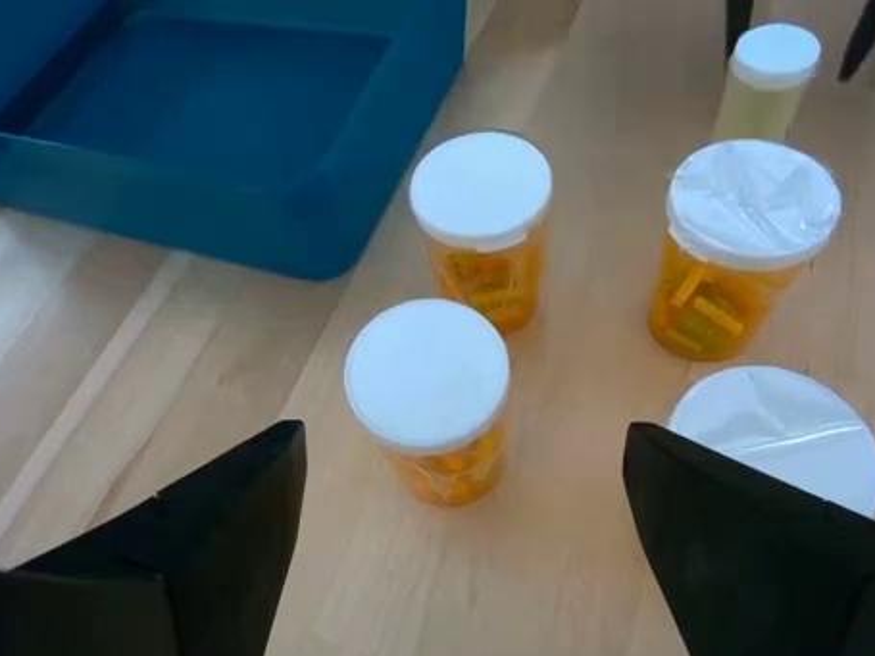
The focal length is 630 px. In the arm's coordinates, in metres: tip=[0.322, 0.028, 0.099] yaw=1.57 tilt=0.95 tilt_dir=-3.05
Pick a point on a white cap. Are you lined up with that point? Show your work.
White cap: at (756, 412)
Spot straight below the gripper: (482, 600)
Error right in the image ≈ 0.069 m
Error up in the image ≈ 0.024 m
Image right, in the arm's axes = (cos(yaw), sin(yaw)) = (cos(1.57), sin(1.57)) = (0.001, 1.000)
Image up, in the arm's axes = (-sin(yaw), cos(yaw)) = (-1.000, 0.001)
Move = error right * image right + error up * image up = 0.069 * (0.001, 1.000) + 0.024 * (-1.000, 0.001) = (-0.024, 0.069) m
Target = tip + move = (0.322, 0.028) + (-0.024, 0.069) = (0.298, 0.097) m
Length of the move = sqrt((-0.024)^2 + 0.069^2) = 0.073 m
Lined up (within 0.02 m)? 0.073 >= 0.02, so no
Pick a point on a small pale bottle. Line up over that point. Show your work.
Small pale bottle: at (774, 60)
Spot straight below the gripper: (482, 600)
Error right in the image ≈ 0.115 m
Error up in the image ≈ 0.158 m
Image right, in the arm's axes = (cos(yaw), sin(yaw)) = (cos(1.57), sin(1.57)) = (0.001, 1.000)
Image up, in the arm's axes = (-sin(yaw), cos(yaw)) = (-1.000, 0.001)
Move = error right * image right + error up * image up = 0.115 * (0.001, 1.000) + 0.158 * (-1.000, 0.001) = (-0.158, 0.115) m
Target = tip + move = (0.322, 0.028) + (-0.158, 0.115) = (0.164, 0.143) m
Length of the move = sqrt((-0.158)^2 + 0.115^2) = 0.195 m
Already lined up (within 0.02 m)? 0.195 >= 0.02, so no
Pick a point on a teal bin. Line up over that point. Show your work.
Teal bin: at (200, 126)
Spot straight below the gripper: (482, 600)
Error right in the image ≈ -0.137 m
Error up in the image ≈ 0.252 m
Image right, in the arm's axes = (cos(yaw), sin(yaw)) = (cos(1.57), sin(1.57)) = (0.001, 1.000)
Image up, in the arm's axes = (-sin(yaw), cos(yaw)) = (-1.000, 0.001)
Move = error right * image right + error up * image up = -0.137 * (0.001, 1.000) + 0.252 * (-1.000, 0.001) = (-0.252, -0.137) m
Target = tip + move = (0.322, 0.028) + (-0.252, -0.137) = (0.070, -0.109) m
Length of the move = sqrt((-0.252)^2 + (-0.137)^2) = 0.287 m
Already lined up (within 0.02 m)? 0.287 >= 0.02, so no
